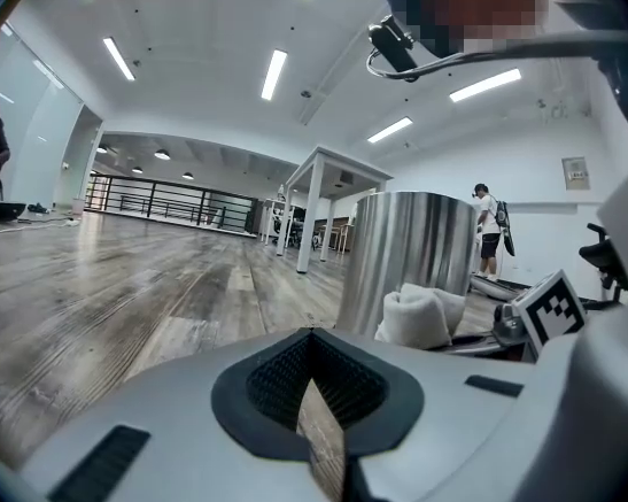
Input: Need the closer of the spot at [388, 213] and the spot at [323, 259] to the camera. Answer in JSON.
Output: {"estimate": "spot at [388, 213]"}
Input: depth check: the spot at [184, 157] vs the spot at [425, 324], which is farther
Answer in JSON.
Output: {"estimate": "spot at [184, 157]"}
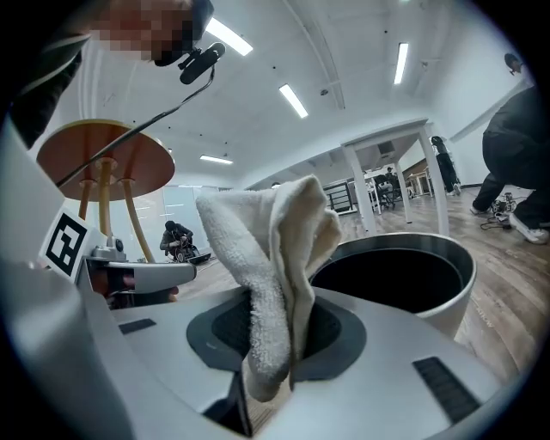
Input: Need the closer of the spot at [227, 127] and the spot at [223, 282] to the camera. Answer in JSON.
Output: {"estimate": "spot at [223, 282]"}
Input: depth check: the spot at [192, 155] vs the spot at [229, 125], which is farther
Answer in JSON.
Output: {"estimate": "spot at [192, 155]"}
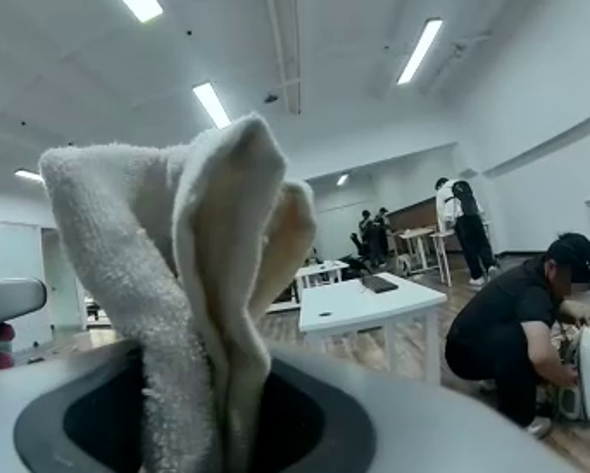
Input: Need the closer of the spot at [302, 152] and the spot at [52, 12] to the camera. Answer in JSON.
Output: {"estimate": "spot at [52, 12]"}
